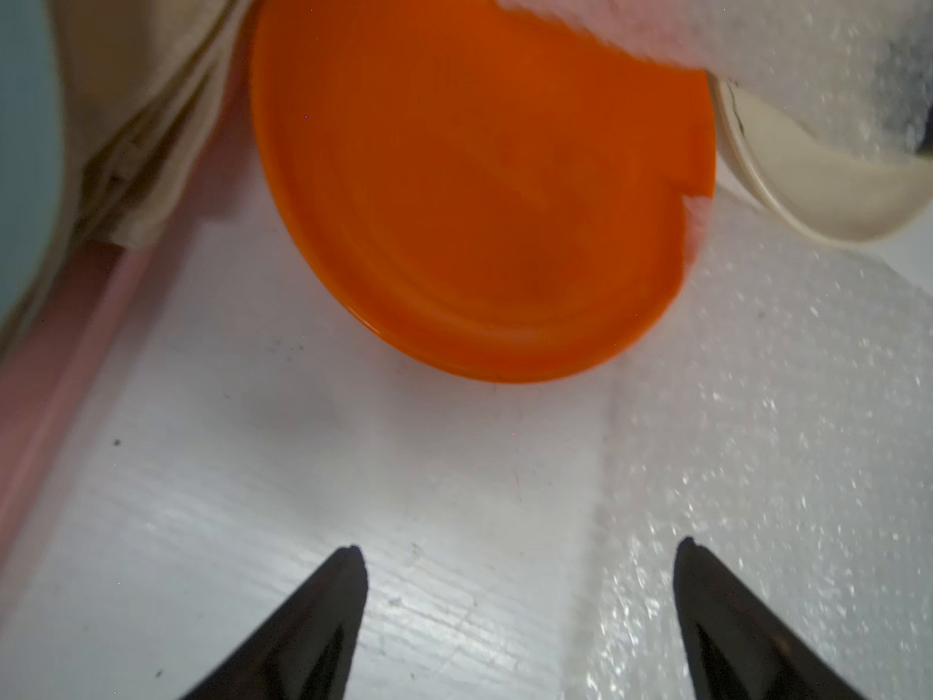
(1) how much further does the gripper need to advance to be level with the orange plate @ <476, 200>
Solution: That'd be 81 mm.
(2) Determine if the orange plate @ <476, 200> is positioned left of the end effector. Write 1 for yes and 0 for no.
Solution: 1
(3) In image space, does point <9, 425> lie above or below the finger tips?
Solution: In the camera image, point <9, 425> is above the finger tips.
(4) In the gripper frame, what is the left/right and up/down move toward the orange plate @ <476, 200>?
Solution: You'd move 14 mm to the left and 68 mm up.
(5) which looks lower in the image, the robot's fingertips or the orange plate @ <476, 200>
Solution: The robot's fingertips are lower in the image.
